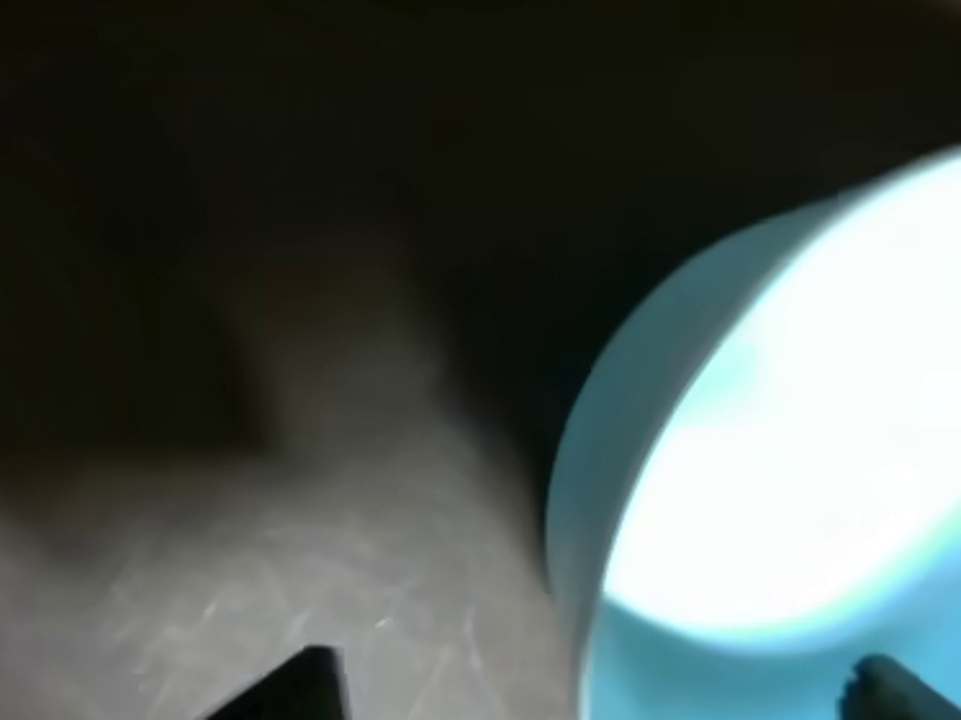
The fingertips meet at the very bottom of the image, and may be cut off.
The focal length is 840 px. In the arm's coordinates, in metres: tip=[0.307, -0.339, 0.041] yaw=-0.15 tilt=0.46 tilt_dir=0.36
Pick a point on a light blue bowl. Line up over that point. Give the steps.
Light blue bowl: at (928, 423)
Where the gripper would land: (483, 549)
Error right in the picture: about 0.081 m
Error up in the picture: about 0.015 m
Picture right, in the arm's axes = (cos(yaw), sin(yaw)) = (cos(-0.15), sin(-0.15)) = (0.989, -0.149)
Picture up, in the arm's axes = (-sin(yaw), cos(yaw)) = (0.149, 0.989)
Move = error right * picture right + error up * picture up = 0.081 * (0.989, -0.149) + 0.015 * (0.149, 0.989) = (0.082, 0.003) m
New position = tip + move = (0.307, -0.339) + (0.082, 0.003) = (0.389, -0.336) m
Distance to move = sqrt(0.082^2 + 0.003^2) = 0.082 m
Lined up to begin with (within 0.02 m)? 0.082 >= 0.02, so no
